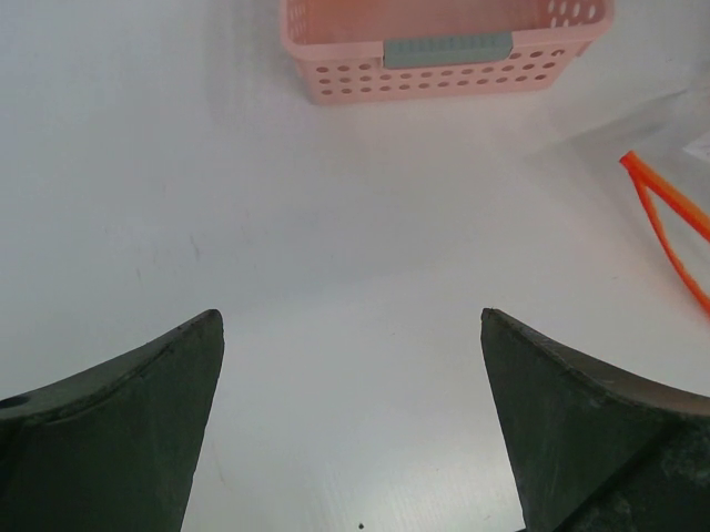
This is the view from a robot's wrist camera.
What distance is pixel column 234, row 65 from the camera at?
35.7 cm
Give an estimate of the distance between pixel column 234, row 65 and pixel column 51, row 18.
17.1 cm
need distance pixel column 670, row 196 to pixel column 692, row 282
8.6 cm
